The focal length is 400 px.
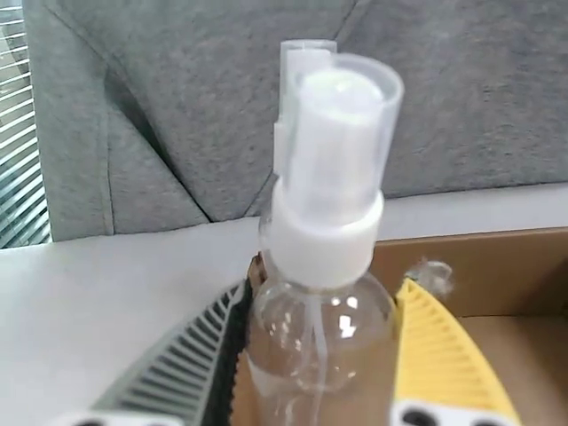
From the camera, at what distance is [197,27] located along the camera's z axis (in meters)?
0.193

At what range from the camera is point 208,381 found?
0.084m

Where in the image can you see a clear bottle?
(321,323)

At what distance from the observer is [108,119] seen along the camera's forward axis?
241mm

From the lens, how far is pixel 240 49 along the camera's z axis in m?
0.198

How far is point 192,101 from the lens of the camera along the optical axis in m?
0.224

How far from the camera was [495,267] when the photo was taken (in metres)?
0.197

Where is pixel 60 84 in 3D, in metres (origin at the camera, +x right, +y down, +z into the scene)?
(-0.128, -0.074, 0.228)

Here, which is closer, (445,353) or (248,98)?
(445,353)

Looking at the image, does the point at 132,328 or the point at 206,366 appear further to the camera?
the point at 132,328

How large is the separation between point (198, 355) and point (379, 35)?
0.187m

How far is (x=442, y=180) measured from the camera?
0.292 m

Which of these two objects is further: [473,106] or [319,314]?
[473,106]

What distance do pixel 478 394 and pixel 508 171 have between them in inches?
9.83

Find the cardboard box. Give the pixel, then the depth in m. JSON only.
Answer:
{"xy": [498, 267], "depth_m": 0.197}

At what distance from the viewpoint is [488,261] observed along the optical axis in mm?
196

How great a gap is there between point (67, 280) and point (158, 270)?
6.2 centimetres

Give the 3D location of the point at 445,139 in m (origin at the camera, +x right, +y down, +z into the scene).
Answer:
(0.110, -0.051, 0.276)

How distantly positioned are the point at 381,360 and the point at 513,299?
13.8 cm
